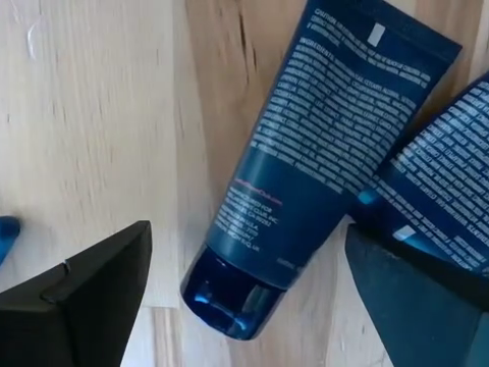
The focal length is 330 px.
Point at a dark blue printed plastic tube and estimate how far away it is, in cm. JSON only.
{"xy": [366, 64], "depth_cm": 9.1}
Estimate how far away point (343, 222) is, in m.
0.12
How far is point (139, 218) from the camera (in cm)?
12.2
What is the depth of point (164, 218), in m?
0.12
